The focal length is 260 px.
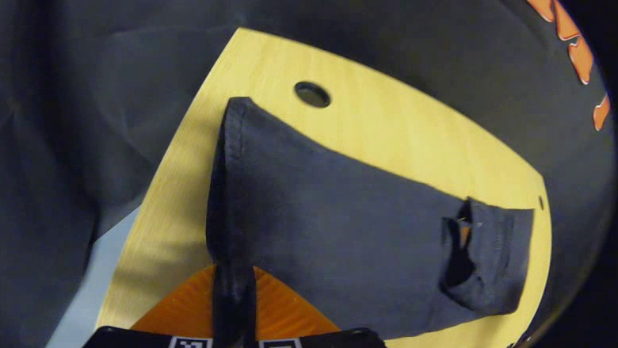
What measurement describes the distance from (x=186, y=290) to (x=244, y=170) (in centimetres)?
13.6

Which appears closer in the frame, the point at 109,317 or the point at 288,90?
the point at 109,317

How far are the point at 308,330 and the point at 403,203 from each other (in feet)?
0.775

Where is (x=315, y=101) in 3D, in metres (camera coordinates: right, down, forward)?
(0.012, -0.103, 0.309)

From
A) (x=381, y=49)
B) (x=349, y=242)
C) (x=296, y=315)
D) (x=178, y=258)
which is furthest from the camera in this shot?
(x=381, y=49)

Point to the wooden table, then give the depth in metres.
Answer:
(402, 118), 0.364 metres

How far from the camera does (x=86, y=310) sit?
548 mm

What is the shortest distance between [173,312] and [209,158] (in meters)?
0.161

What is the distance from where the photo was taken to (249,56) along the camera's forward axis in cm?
30.2

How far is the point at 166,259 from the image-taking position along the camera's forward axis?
163 millimetres

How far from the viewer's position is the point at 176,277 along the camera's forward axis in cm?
15.9

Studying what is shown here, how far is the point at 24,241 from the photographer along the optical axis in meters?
0.244

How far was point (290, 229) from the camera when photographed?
0.712ft

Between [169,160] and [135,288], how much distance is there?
13.0 centimetres

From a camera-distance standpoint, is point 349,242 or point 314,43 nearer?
point 349,242

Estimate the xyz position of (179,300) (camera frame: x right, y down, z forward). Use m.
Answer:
(-0.054, 0.068, 0.092)

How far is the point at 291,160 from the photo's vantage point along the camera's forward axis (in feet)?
0.810

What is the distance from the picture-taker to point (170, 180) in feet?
0.623
